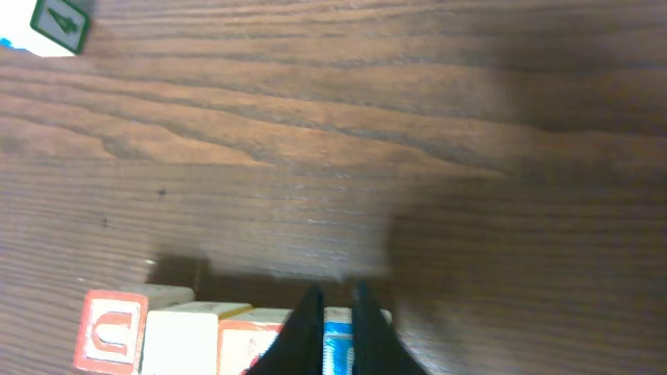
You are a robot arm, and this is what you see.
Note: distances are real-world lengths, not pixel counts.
point x=396, y=90 / point x=43, y=227 distance - 0.209 m
camera-to-point x=396, y=318 distance - 0.136 m
nearer to lens (point x=543, y=215 / point x=142, y=234) - point x=543, y=215
farther from viewpoint point x=43, y=227 vs point x=396, y=90 - point x=43, y=227
point x=416, y=39 distance to camera - 0.158 m
estimated depth of point x=98, y=210 - 0.184 m
